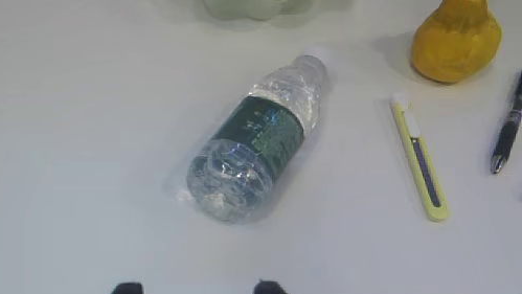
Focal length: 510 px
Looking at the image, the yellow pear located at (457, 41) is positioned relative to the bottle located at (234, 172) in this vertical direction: up.
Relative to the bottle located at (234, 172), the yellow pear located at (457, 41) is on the right in the image.
